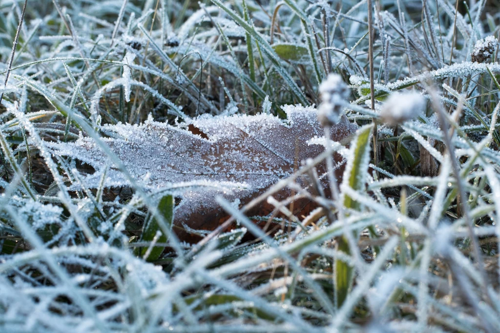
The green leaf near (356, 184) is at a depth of 224 millimetres.
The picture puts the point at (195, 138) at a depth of 281 millimetres.
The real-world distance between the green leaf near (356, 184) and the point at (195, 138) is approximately 83 millimetres.
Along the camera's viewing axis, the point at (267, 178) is 279 millimetres out.
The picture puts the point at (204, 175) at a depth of 278 millimetres.
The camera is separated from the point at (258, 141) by 282 millimetres.
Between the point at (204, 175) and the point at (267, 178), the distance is 26 millimetres.
